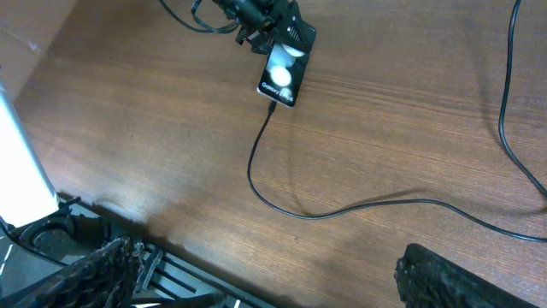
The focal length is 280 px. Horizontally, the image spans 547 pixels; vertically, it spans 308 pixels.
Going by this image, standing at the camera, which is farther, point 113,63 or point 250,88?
point 113,63

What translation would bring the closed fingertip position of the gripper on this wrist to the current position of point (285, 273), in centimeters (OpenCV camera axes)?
(2.1, 13.3, 29.2)

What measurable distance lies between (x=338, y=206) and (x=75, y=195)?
1.751ft

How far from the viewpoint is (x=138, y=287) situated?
0.42 meters

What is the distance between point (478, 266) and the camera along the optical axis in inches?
12.65

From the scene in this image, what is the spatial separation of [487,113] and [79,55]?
92.7cm

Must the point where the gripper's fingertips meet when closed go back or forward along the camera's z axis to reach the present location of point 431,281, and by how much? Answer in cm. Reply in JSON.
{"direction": "back", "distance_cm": 1.7}

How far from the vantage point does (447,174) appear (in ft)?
1.19

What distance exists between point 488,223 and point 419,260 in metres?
0.33

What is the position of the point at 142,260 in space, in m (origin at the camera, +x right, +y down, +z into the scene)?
(-0.206, 0.172, 0.442)

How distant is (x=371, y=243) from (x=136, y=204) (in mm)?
412

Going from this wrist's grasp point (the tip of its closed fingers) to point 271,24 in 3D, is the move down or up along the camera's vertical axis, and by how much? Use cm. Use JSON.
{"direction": "up", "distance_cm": 21.7}

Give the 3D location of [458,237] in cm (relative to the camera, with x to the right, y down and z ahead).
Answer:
(23.0, 10.3, 33.7)

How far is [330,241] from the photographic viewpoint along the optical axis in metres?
0.38

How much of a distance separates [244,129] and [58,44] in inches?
28.18

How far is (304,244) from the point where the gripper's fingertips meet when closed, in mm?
316

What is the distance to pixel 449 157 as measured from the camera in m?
0.37

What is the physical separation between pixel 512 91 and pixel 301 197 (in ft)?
1.05

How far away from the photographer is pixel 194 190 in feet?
1.58

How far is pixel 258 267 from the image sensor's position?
0.40 metres

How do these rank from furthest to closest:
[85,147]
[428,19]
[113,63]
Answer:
[113,63] > [85,147] > [428,19]

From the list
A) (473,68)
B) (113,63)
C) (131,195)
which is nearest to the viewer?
(473,68)

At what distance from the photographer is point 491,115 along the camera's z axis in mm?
370

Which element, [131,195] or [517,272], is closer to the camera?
[517,272]

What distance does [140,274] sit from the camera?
428mm

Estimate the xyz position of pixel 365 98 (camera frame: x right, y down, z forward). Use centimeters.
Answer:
(14.9, -8.6, 43.7)

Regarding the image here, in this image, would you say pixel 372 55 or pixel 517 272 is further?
pixel 372 55
